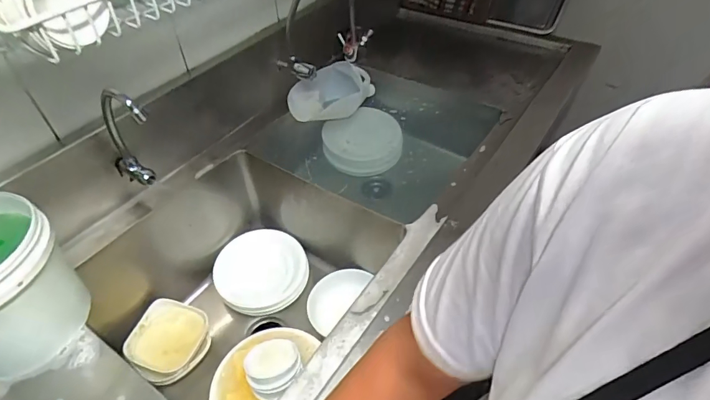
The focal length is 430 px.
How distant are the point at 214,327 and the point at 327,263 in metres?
0.346

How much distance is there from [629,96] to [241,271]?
4.598 feet

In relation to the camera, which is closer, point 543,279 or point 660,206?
point 660,206

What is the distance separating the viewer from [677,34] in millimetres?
1416

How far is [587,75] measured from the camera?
1.387m

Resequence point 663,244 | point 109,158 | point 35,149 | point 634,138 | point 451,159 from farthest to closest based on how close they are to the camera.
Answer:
1. point 451,159
2. point 109,158
3. point 35,149
4. point 634,138
5. point 663,244

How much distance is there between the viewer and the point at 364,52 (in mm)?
1426

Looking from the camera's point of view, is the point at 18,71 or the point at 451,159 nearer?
the point at 18,71

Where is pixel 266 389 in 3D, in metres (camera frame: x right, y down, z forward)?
(-0.172, 0.368, 0.837)

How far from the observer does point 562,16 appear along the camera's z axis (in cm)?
145.7

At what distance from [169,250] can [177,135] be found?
31.4 cm

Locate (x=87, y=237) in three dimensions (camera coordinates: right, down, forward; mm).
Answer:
(-574, 79, 922)

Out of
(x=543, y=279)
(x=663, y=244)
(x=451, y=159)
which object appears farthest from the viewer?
(x=451, y=159)

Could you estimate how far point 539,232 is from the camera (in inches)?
9.89

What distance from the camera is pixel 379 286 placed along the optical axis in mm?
760

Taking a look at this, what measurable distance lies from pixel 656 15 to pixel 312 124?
3.770 feet

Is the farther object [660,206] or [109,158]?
[109,158]

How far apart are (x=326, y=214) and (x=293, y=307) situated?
0.845 feet

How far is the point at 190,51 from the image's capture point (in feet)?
4.322

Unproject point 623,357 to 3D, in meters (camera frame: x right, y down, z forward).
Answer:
(0.128, 0.075, 0.205)

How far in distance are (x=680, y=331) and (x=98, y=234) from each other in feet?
3.330

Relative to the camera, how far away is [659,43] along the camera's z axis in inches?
55.88

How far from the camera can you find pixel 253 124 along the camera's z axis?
1154 mm
